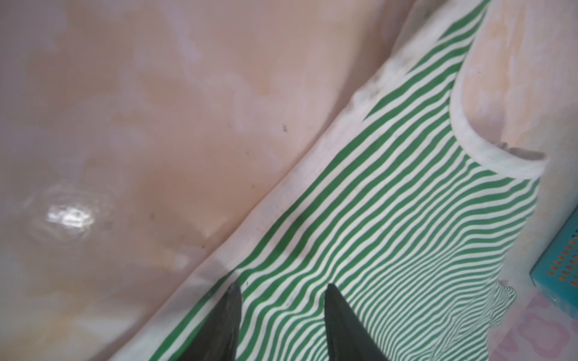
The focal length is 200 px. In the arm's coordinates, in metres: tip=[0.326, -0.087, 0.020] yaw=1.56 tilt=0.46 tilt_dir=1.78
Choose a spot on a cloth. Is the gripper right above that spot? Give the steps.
Cloth: pixel (396, 216)
Spot straight below the gripper: (273, 282)
Offset right in the image: about 0.083 m
Offset up in the image: about 0.016 m
Image right, in the arm's axes = (cos(yaw), sin(yaw)) = (cos(1.56), sin(1.56)) = (0.011, 1.000)
Image up, in the arm's axes = (-sin(yaw), cos(yaw)) = (-1.000, 0.011)
Move = offset right * image right + offset up * image up = 0.083 * (0.011, 1.000) + 0.016 * (-1.000, 0.011) = (-0.015, 0.083) m
Goal = tip + move = (0.326, -0.087) + (-0.015, 0.083) = (0.311, -0.004) m
Length of the move = sqrt((-0.015)^2 + 0.083^2) = 0.084 m
Lined up (within 0.02 m)? 0.084 >= 0.02, so no
